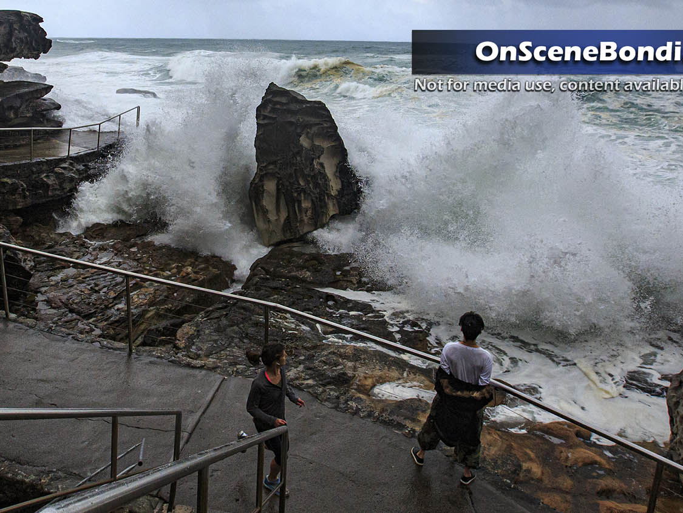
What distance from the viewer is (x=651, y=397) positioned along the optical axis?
5852mm

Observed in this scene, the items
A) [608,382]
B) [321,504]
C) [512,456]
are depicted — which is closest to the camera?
[321,504]

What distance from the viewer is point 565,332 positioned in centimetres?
720

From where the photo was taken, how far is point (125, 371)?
171 inches

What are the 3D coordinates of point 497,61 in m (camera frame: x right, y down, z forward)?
(5.01, -6.25, 17.31)

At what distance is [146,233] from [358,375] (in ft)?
25.0

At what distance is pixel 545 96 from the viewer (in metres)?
10.4

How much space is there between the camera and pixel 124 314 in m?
7.15

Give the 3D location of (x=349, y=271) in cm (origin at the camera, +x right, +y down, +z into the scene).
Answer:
(14, 24, 888)

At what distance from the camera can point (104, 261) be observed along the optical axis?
30.4ft

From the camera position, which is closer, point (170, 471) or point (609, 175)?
point (170, 471)

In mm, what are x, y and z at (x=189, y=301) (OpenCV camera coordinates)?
(-2181, 647, 7775)

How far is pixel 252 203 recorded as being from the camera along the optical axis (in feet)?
35.4

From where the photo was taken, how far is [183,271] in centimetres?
919

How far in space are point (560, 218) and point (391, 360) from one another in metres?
5.13

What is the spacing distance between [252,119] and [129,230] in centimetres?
383

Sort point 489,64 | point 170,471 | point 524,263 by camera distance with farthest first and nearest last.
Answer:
point 489,64 → point 524,263 → point 170,471

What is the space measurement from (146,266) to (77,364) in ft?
16.6

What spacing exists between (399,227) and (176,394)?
6.79m

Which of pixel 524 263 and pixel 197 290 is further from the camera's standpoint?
pixel 524 263

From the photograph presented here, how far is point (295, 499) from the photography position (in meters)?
3.14

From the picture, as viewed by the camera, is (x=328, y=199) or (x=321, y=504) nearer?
(x=321, y=504)

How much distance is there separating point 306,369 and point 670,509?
291cm
